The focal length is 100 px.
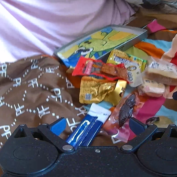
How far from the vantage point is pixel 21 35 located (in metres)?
0.33

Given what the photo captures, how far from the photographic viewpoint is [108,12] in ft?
1.56

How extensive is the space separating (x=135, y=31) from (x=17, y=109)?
0.53 metres

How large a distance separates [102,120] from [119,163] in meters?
0.14

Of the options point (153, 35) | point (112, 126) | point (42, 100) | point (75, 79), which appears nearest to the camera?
point (112, 126)

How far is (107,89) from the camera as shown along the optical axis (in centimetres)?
21.8

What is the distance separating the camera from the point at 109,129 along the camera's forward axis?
0.568 feet

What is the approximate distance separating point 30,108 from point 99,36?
1.499 feet

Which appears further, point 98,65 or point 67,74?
point 67,74

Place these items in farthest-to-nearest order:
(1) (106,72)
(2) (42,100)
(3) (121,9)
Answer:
(3) (121,9) > (1) (106,72) > (2) (42,100)

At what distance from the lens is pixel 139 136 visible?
0.07 meters

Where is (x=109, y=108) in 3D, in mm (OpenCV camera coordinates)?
(44, 43, 210)

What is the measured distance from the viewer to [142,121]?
170mm

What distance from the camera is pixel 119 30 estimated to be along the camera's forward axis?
464 millimetres

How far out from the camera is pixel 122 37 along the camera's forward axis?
1.326 ft

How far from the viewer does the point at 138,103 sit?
0.659 ft

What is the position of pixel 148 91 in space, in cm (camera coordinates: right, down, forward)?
(13.1, 0.6, 19.6)

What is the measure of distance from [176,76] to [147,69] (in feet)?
0.28

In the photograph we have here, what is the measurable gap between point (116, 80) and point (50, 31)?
0.39m

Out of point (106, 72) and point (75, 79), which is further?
point (75, 79)

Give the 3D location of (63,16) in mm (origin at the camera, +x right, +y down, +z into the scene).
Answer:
(-133, -355, 398)

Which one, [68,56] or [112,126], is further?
[68,56]

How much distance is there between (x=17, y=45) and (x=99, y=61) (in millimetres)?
382
